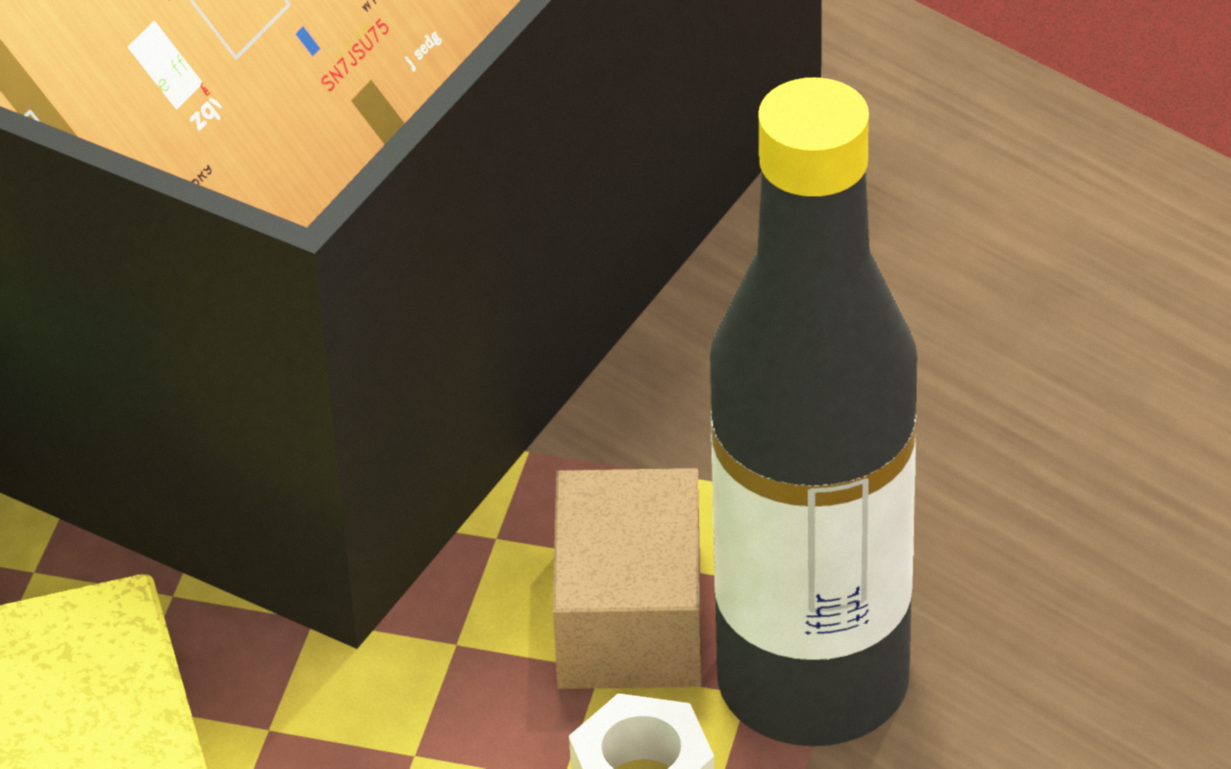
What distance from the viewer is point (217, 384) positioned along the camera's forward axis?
4.378 ft

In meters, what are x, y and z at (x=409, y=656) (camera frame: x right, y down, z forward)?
(-0.065, 0.085, 1.383)

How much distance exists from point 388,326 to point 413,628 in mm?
116

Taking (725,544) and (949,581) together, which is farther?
(949,581)

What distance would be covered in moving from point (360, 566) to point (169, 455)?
69mm

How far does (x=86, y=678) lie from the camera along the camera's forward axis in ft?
4.374

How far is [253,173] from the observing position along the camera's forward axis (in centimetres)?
142.1

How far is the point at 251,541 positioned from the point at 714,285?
0.208 m

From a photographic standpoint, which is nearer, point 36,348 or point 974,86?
point 36,348

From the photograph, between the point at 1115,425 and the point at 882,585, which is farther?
the point at 1115,425

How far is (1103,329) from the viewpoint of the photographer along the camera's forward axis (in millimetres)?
1479

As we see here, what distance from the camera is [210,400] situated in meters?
1.342

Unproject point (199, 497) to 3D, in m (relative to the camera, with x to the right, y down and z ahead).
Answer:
(-0.130, 0.035, 1.379)

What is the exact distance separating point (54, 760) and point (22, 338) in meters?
0.143

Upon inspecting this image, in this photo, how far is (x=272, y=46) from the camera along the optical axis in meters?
1.437

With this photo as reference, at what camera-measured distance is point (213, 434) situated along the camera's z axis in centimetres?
135.2

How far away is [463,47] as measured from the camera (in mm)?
1489
